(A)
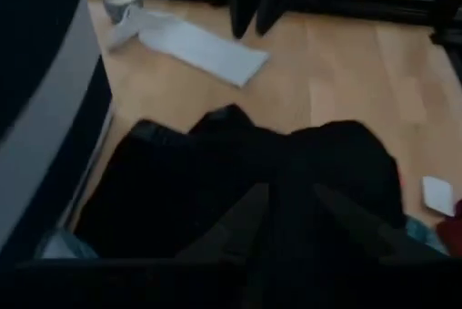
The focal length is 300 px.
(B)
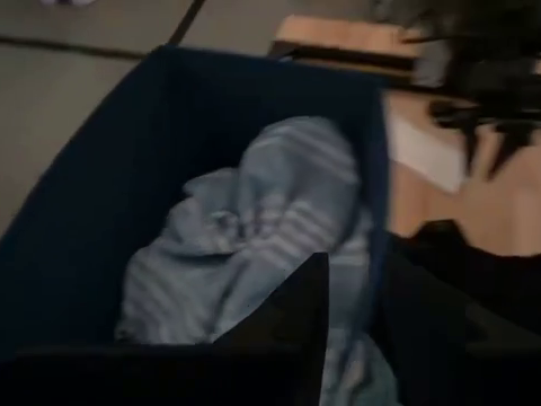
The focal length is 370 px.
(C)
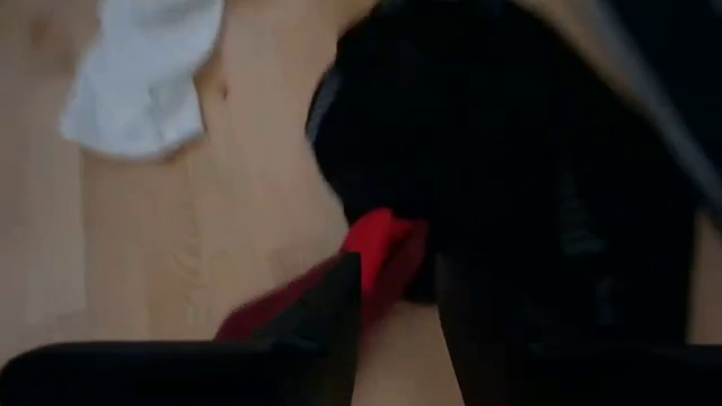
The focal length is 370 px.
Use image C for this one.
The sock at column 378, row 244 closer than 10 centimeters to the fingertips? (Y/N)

Y

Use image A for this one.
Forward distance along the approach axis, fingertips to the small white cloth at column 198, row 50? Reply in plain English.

40.7 centimeters or so.

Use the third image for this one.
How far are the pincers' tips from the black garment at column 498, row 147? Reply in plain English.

Close to 15.5 centimeters.

